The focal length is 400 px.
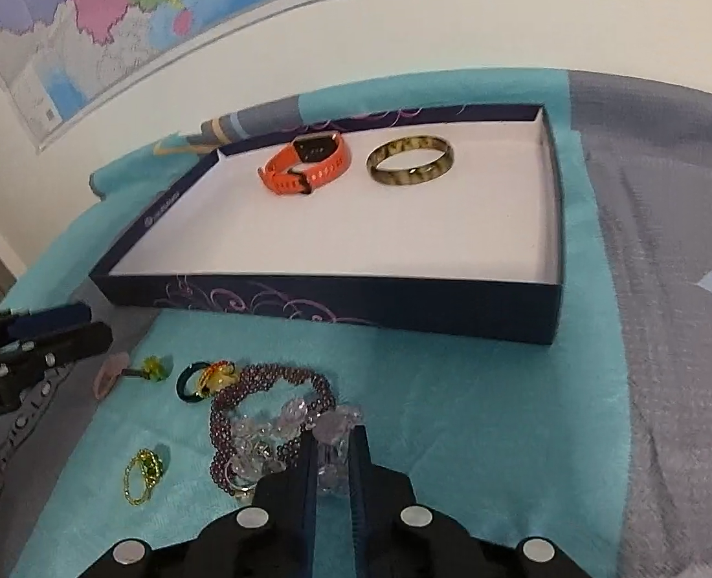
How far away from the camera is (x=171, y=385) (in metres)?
0.182

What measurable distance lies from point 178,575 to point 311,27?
411 mm

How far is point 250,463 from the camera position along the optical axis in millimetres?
135

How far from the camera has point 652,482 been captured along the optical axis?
8.8 cm

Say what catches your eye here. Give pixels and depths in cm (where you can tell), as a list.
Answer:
- clear bead bracelet [288, 416]
- dark blue tray [391, 299]: 15.3 cm
- small yellow-green chain [142, 474]
- purple bead bracelet [262, 383]
- dark green ring [183, 383]
- orange watch [304, 163]

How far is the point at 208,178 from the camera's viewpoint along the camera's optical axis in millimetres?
351

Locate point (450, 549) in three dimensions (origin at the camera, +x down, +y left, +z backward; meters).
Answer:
(0.048, -0.019, -0.062)

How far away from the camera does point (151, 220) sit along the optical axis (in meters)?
0.297

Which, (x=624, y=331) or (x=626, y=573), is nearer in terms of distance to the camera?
(x=626, y=573)

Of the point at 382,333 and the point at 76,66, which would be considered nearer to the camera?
the point at 382,333

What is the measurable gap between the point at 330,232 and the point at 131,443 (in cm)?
16.0

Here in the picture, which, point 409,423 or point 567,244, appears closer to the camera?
point 409,423

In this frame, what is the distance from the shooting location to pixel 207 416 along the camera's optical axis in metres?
0.160

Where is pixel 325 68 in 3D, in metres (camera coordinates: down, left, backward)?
(-0.222, 0.026, -0.351)

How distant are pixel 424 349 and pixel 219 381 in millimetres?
87

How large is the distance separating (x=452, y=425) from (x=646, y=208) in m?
0.171

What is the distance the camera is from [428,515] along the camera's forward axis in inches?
2.84

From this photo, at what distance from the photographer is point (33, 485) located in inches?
6.03
